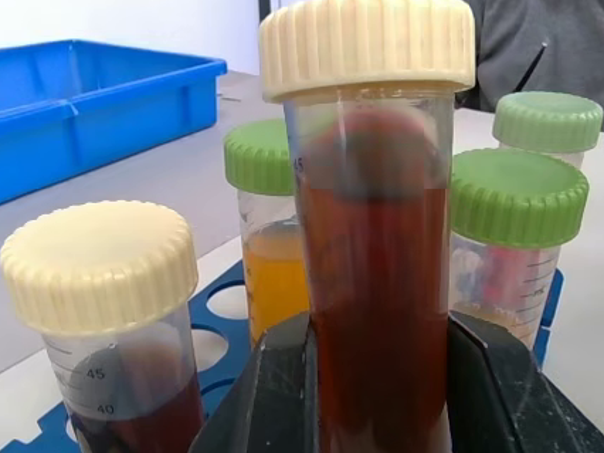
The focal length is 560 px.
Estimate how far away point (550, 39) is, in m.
0.764
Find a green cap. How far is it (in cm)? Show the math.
Pixel: (536, 121)
Edges: (496, 116), (600, 129)
Span in the image = √((600 − 496)² + (129 − 116)²) = 105 px
Physical span ≈ 3.3 cm
Distance from the camera = focal length × physical span / span in the image = 560 × 3.3 / 105 = 17.6 cm
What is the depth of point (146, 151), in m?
0.503
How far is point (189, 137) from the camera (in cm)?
54.3
